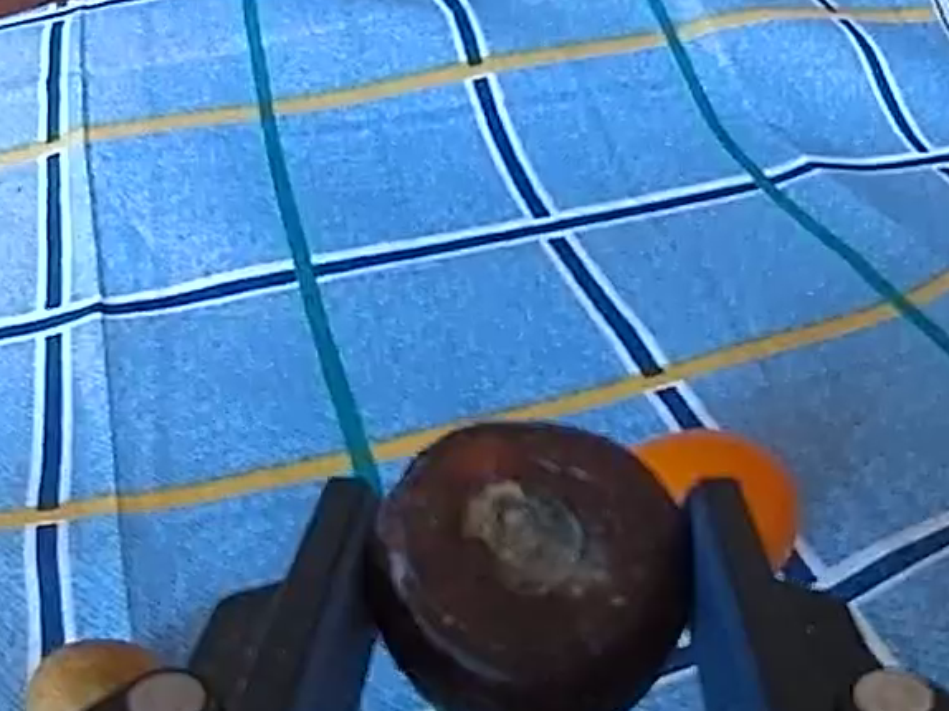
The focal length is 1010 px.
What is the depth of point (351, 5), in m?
0.376
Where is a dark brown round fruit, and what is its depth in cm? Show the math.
Location: (526, 579)
Endpoints: (387, 496), (669, 656)
Span in pixels = √((669 − 387)² + (656 − 496)²) = 324 px
Physical span ≈ 3.5 cm
Depth = focal length × physical span ÷ span in pixels = 1010 × 3.5 ÷ 324 = 10.9 cm
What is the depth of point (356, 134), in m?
0.345
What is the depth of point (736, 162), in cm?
34.9
